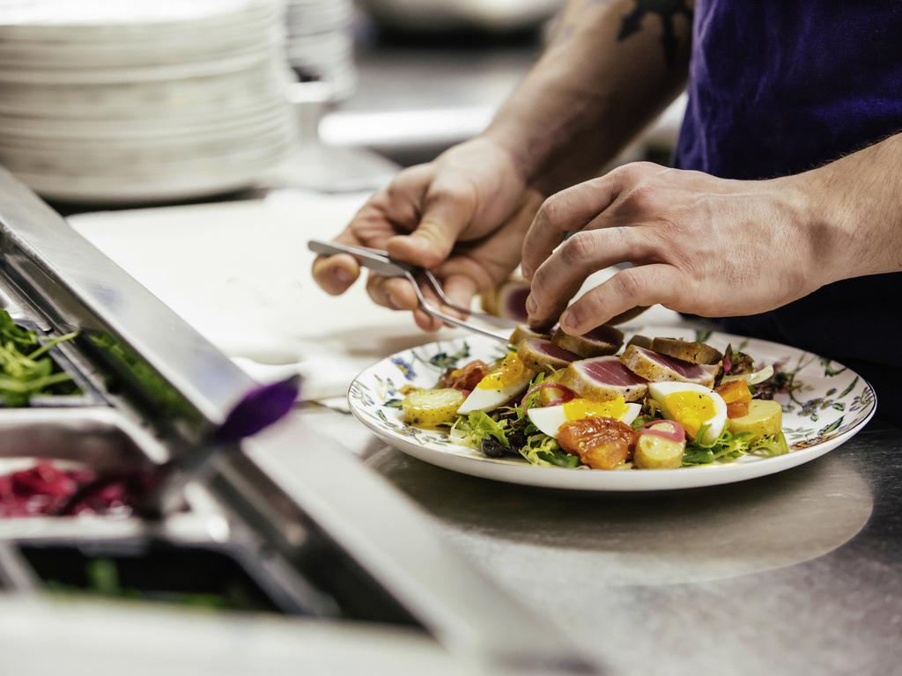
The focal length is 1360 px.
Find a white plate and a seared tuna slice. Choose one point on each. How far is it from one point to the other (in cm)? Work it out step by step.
White plate: pixel (802, 416), depth: about 71.9 cm
Seared tuna slice: pixel (667, 367), depth: about 70.1 cm
Offset across the image: about 7.9 cm
Depth offset = 71.9 - 70.1 = 1.8 cm
Straight-line distance = sqrt(offset across the image^2 + depth offset^2) = sqrt(7.9^2 + 1.8^2) = 8.1 cm
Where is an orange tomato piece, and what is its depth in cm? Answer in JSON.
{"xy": [598, 441], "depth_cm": 64.4}
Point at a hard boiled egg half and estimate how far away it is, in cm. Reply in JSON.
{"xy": [580, 412], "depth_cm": 66.6}
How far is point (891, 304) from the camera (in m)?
0.762
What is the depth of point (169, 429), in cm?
57.3
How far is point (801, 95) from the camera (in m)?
0.783
